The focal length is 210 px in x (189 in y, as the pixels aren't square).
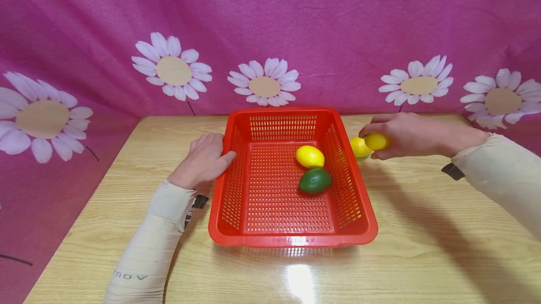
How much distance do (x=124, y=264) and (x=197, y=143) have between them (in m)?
0.251

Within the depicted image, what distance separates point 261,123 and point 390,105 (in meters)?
0.387

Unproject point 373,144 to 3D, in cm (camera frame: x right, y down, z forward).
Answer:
(20.1, -1.6, 40.1)

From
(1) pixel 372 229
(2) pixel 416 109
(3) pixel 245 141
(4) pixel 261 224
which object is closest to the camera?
(1) pixel 372 229

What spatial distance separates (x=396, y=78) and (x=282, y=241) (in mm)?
514

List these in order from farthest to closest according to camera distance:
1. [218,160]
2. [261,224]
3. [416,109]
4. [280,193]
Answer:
1. [416,109]
2. [280,193]
3. [261,224]
4. [218,160]

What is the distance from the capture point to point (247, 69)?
1.590 feet

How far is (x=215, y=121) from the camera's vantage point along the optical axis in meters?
0.667

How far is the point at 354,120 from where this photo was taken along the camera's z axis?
24.88 inches

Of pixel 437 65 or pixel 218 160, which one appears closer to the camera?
pixel 218 160

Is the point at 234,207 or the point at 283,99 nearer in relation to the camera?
the point at 234,207

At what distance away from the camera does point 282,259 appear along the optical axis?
0.396m

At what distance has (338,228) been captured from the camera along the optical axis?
0.412 metres

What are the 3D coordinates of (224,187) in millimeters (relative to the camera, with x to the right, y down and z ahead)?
(-78, 71, 389)

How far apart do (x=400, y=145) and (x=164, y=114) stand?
2.089ft

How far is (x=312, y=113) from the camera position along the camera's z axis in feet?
1.728

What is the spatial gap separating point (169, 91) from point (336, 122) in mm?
438

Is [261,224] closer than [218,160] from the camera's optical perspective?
No

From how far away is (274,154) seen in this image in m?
0.555

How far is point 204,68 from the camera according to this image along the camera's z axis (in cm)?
52.1

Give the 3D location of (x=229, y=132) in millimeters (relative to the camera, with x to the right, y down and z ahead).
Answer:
(-86, -49, 478)

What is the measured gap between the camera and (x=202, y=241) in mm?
421

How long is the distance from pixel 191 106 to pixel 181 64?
146 millimetres
